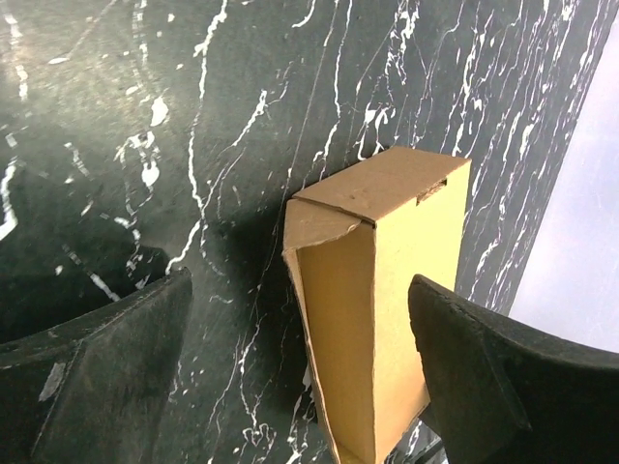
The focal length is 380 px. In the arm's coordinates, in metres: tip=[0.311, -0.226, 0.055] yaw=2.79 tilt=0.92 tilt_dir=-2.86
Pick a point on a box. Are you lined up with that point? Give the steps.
Box: at (377, 224)
Going straight down, the gripper lands at: (237, 253)
Error right in the picture ≈ 0.031 m
Error up in the picture ≈ 0.019 m
Picture right, in the arm's axes = (cos(yaw), sin(yaw)) = (cos(2.79), sin(2.79)) = (-0.939, 0.344)
Picture up, in the arm's axes = (-sin(yaw), cos(yaw)) = (-0.344, -0.939)
Move = error right × picture right + error up × picture up = 0.031 × (-0.939, 0.344) + 0.019 × (-0.344, -0.939) = (-0.036, -0.007) m
Goal = tip + move = (0.311, -0.226) + (-0.036, -0.007) = (0.275, -0.233) m
Distance to move = √((-0.036)² + (-0.007)²) = 0.037 m
Lined up (within 0.02 m)? 0.037 ≥ 0.02, so no
